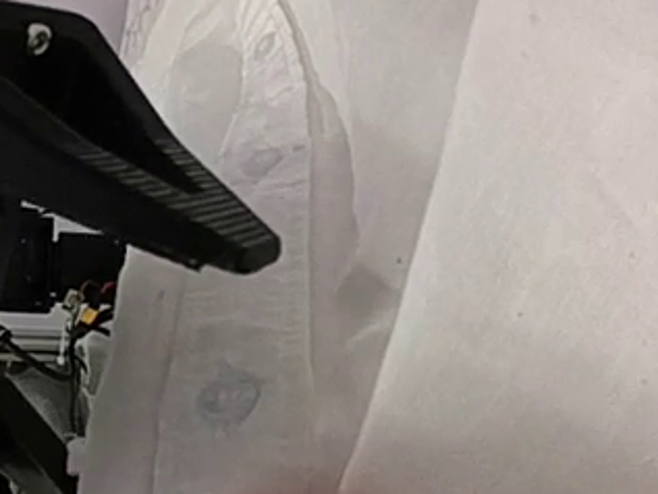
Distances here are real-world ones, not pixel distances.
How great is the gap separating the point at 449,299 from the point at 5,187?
0.239 ft

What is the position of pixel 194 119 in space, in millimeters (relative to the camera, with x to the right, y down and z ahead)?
(-60, -58, 314)

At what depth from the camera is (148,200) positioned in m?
0.096

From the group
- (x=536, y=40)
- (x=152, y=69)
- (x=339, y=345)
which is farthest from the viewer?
(x=152, y=69)

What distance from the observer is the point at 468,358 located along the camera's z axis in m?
0.112

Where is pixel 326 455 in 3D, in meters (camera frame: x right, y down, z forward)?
(0.000, 0.040, 0.134)

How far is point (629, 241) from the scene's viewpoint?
0.090 meters

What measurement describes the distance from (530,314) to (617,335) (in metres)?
0.017

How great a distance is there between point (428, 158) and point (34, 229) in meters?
0.486

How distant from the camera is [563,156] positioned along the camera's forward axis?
0.344 ft

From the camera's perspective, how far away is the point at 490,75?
0.126 metres

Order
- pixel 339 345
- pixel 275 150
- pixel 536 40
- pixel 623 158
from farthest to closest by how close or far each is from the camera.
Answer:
pixel 275 150 > pixel 339 345 > pixel 536 40 > pixel 623 158

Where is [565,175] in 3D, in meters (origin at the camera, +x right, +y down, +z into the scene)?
(0.036, -0.011, 0.104)

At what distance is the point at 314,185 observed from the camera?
0.176m

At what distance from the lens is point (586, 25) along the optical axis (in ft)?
0.344

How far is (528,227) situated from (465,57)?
0.044 meters

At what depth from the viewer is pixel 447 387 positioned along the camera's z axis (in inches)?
4.52

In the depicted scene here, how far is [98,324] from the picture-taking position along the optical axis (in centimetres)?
56.3

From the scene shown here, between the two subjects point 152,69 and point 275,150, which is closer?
point 275,150

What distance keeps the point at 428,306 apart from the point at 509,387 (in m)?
0.023

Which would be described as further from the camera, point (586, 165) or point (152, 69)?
point (152, 69)

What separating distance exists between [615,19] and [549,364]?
0.172 feet
